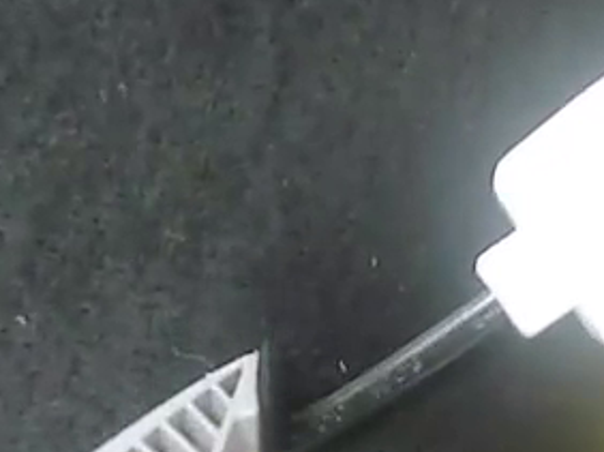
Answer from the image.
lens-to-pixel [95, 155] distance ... 126 mm
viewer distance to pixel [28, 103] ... 126 mm
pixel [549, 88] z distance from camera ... 125 mm
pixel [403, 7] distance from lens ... 124 mm
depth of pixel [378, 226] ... 127 mm
